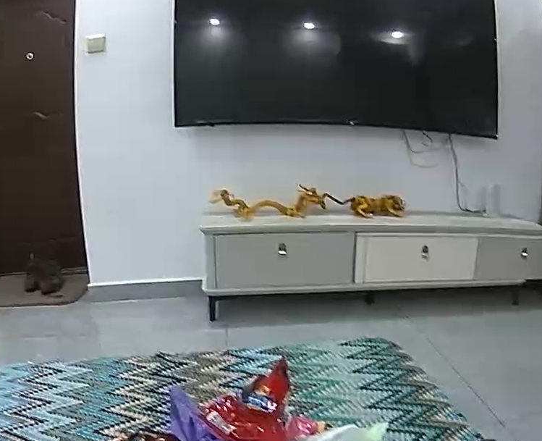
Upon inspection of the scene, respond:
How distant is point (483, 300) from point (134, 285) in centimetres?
175.0

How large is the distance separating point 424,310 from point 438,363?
51.0cm

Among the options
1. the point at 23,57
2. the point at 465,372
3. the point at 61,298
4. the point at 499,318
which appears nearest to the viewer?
the point at 465,372

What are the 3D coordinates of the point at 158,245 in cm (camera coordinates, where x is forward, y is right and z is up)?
(206.6, -53.1, -11.0)

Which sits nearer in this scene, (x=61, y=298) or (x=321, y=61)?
(x=321, y=61)

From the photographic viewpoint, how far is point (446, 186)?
6.969 feet

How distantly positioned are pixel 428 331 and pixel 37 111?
98.62 inches

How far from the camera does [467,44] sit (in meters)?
1.94

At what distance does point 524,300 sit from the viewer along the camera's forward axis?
2.04m

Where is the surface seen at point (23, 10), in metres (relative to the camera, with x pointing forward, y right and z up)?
(2.326, -1.555, 1.443)

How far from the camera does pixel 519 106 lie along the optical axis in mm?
2083

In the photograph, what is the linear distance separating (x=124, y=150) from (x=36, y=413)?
1.68 meters

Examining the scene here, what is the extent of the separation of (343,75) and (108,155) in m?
1.12

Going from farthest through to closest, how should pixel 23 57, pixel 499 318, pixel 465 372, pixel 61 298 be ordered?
pixel 23 57 → pixel 61 298 → pixel 499 318 → pixel 465 372

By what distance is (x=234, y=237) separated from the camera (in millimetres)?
1786

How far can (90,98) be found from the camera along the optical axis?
1.92m

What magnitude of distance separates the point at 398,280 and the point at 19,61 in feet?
8.43

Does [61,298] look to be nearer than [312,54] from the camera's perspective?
No

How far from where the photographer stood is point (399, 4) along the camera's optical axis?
74.11 inches

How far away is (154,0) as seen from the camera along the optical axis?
73.19 inches

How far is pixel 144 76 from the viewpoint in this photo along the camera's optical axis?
191.8 centimetres

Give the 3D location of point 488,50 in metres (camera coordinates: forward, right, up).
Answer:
(1.946, 1.069, 0.911)

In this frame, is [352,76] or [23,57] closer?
[352,76]
